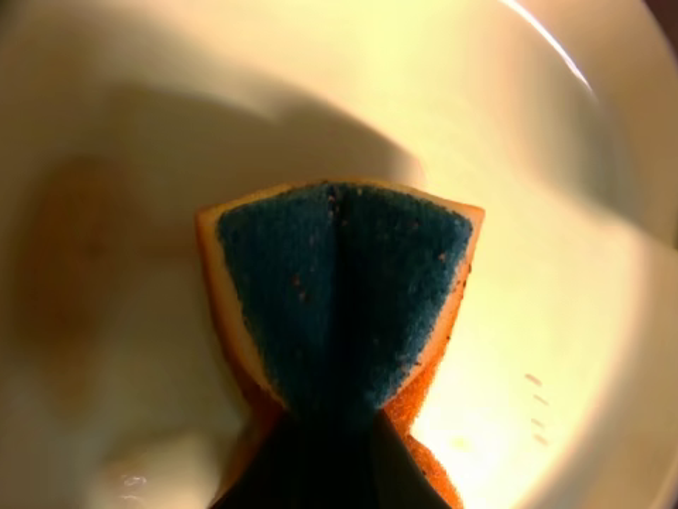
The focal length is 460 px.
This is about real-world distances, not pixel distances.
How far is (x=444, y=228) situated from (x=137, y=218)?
61 mm

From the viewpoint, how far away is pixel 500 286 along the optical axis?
14.0 centimetres

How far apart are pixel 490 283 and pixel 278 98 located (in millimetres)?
81

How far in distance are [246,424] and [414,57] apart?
0.100 metres

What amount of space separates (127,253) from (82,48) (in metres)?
0.039

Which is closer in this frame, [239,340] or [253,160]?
[239,340]

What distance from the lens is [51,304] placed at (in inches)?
3.35

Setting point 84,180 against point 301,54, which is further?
point 301,54

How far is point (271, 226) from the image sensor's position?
0.083m

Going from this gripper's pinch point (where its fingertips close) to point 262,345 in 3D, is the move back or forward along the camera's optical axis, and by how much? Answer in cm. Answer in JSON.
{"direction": "back", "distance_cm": 1.8}

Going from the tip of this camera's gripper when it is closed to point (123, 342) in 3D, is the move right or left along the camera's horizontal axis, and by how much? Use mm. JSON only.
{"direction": "left", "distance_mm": 42}

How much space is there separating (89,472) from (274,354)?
4.9cm

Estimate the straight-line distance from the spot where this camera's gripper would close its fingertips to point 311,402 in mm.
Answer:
23

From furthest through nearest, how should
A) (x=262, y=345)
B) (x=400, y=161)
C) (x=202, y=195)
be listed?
(x=400, y=161)
(x=202, y=195)
(x=262, y=345)

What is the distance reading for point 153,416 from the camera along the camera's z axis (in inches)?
3.78

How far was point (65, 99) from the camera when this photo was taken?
0.083 meters

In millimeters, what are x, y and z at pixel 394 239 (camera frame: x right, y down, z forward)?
(10, -3, 84)

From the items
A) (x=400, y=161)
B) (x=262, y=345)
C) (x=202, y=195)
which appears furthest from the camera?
(x=400, y=161)

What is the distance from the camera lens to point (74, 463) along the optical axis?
0.088 m

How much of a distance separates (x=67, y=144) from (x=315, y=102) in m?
0.055

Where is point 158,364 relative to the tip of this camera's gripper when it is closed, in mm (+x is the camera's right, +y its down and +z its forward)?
(-36, -11, 2)

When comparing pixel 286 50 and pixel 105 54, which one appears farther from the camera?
pixel 286 50

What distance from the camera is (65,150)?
8.4cm

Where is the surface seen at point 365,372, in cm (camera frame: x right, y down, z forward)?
(0.4, 2.0, 7.7)

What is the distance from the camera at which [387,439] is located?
0.236ft

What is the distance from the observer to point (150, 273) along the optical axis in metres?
0.095

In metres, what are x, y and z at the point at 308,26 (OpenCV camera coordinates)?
(-0.007, -0.054, 0.109)
